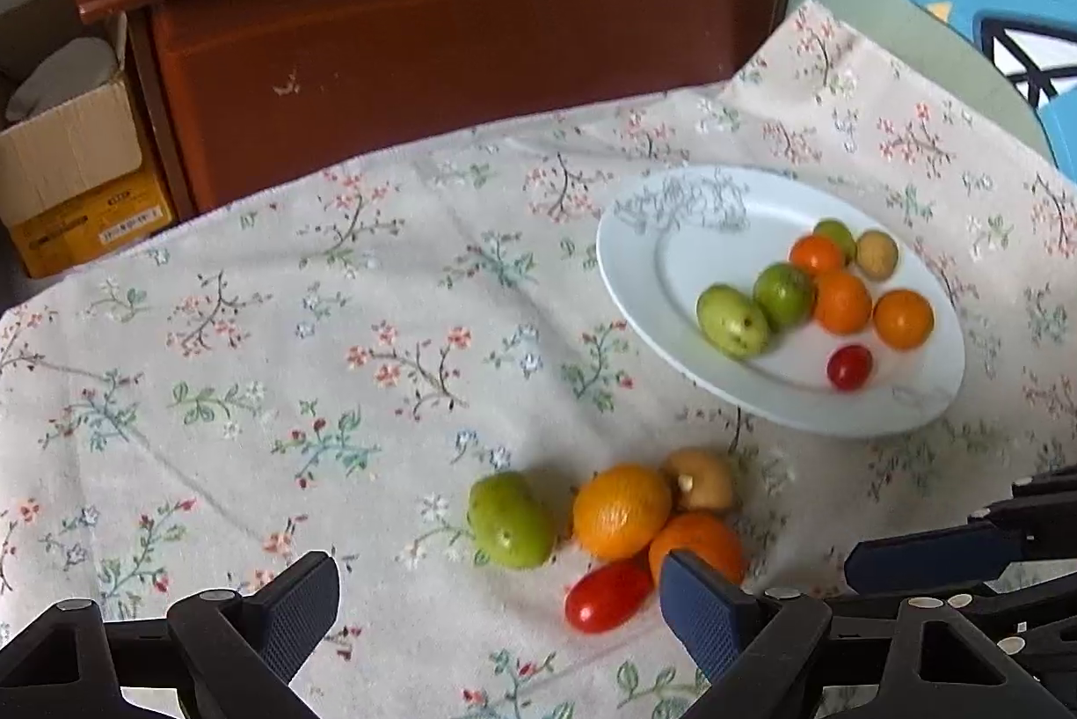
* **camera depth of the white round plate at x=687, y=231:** 339 millimeters.
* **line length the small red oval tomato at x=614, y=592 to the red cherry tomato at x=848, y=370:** 152 millimeters.
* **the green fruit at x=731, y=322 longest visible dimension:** 36 millimeters.
